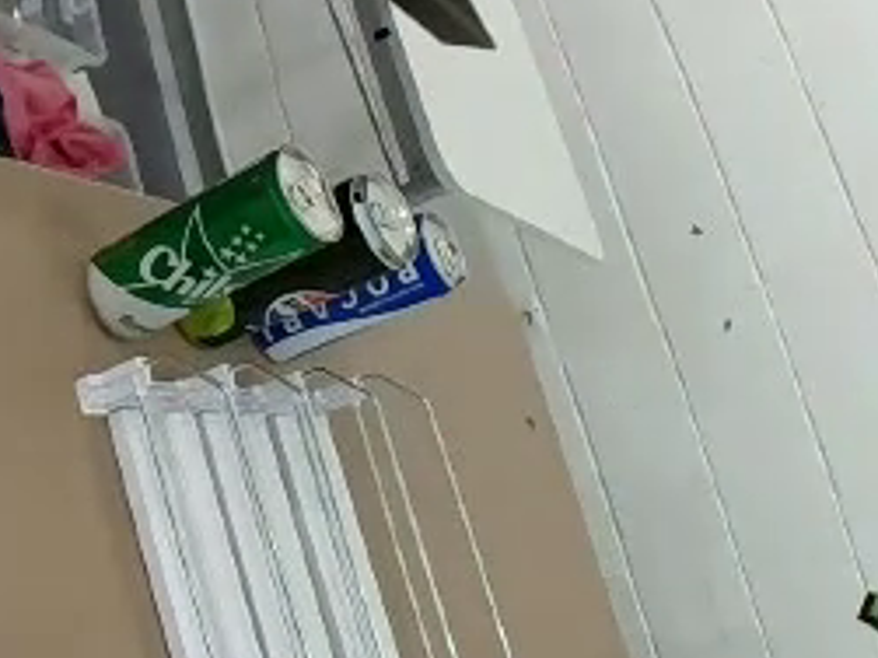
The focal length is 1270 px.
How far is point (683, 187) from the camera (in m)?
2.170
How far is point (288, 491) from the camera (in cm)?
72.6
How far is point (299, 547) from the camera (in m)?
0.715
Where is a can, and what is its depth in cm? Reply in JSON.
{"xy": [274, 211], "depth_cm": 58.1}
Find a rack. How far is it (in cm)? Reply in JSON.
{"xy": [281, 509], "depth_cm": 71.3}
